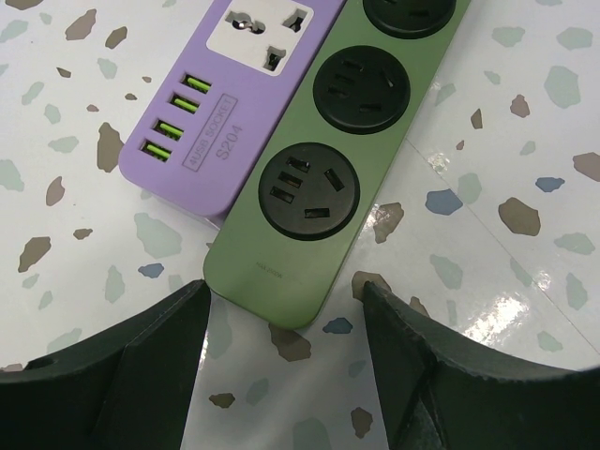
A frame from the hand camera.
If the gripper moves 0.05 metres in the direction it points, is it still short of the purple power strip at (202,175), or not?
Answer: no
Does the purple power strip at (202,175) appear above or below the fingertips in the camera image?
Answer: above
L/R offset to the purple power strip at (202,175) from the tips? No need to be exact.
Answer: 3 centimetres left
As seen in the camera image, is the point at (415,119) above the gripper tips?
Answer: yes
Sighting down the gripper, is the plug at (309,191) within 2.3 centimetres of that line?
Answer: no
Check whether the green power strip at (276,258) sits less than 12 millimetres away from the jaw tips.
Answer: no
